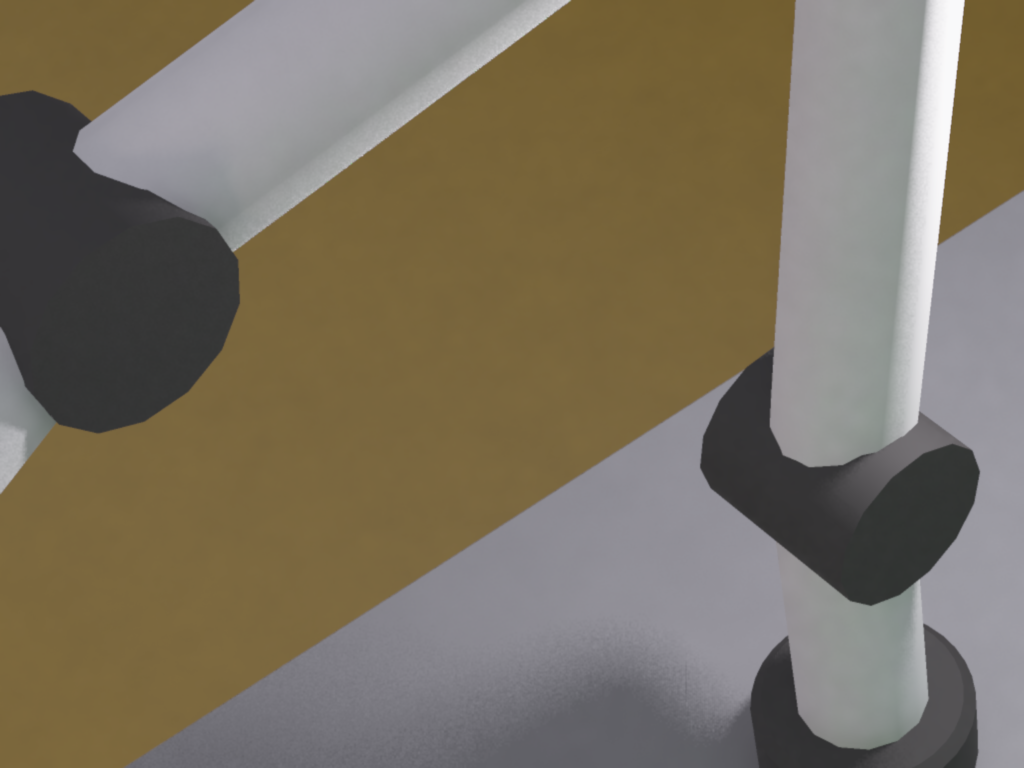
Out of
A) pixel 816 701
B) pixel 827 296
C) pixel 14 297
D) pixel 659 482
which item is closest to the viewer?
pixel 14 297

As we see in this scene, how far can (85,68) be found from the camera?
8.201 feet

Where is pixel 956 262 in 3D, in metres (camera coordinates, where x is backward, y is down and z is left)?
(-1.137, -0.048, -0.177)

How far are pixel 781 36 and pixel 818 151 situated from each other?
1.640 m

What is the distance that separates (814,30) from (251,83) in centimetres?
16.8

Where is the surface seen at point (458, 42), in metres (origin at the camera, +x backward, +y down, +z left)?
(-0.668, -0.080, 0.013)

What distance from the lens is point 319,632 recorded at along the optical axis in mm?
2054

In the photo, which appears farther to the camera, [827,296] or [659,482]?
[659,482]

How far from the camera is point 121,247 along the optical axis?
0.645 meters

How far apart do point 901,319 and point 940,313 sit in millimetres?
315

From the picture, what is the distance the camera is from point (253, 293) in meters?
2.288

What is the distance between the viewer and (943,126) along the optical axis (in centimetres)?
77.4

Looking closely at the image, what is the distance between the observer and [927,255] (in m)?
0.803

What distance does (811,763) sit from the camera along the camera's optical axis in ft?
3.123

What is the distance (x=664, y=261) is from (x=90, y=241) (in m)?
1.616

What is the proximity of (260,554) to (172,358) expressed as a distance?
1.443 metres

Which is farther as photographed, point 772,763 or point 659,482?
point 659,482

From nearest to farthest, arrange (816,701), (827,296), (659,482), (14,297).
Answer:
(14,297), (827,296), (816,701), (659,482)

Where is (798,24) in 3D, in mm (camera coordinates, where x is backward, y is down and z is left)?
(-759, -96, -76)

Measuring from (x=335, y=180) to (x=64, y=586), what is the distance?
441 mm

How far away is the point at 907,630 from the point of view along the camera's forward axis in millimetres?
915

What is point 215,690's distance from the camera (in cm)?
203.4

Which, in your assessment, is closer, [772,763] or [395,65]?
[395,65]
